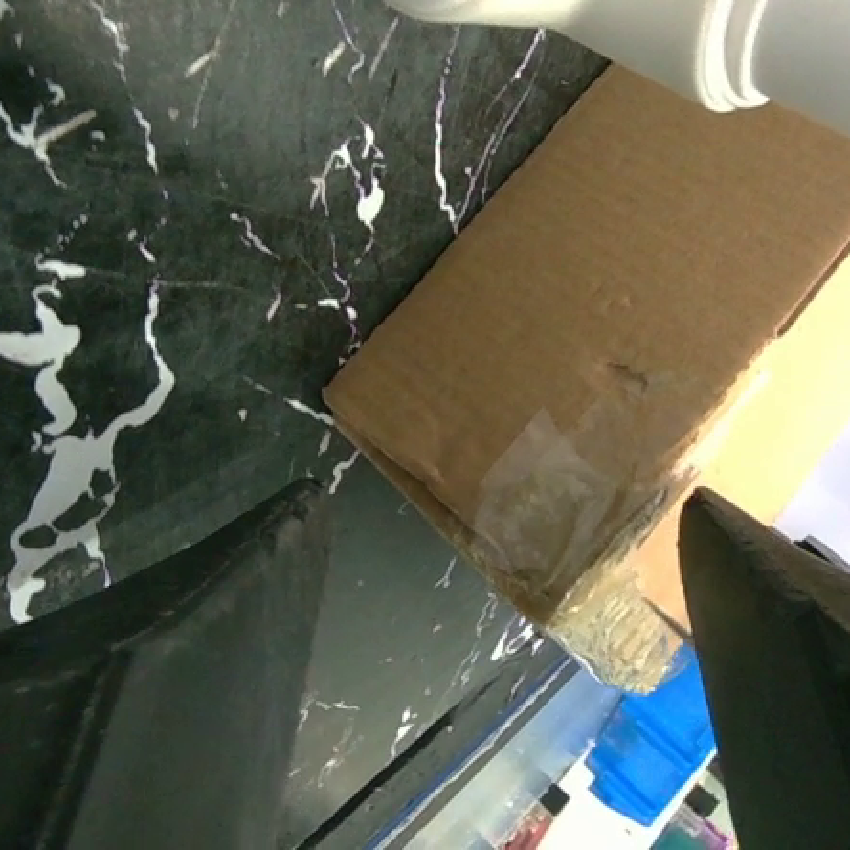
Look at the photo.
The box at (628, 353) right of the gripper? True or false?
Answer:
True.
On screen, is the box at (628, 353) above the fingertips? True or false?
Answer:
True.
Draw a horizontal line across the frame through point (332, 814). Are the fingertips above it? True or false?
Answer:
True.
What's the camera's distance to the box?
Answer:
14.7 centimeters.
